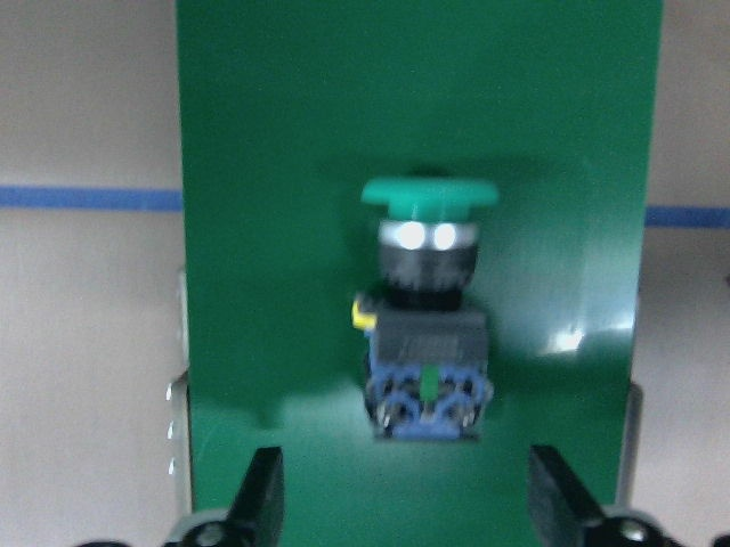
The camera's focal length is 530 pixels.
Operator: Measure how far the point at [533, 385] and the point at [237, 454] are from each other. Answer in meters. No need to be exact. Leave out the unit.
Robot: 0.10
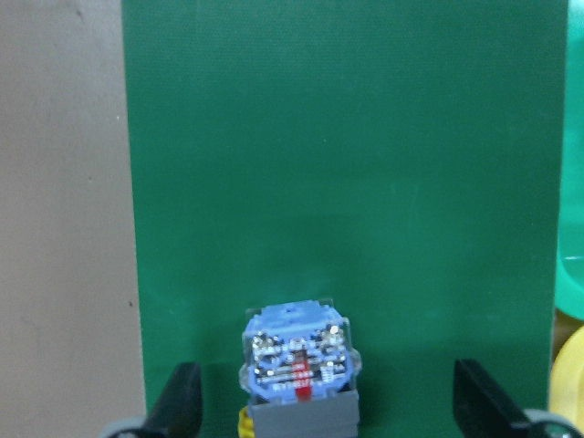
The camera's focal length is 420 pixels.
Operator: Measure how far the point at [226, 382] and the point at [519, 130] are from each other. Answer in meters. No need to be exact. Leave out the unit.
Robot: 0.13
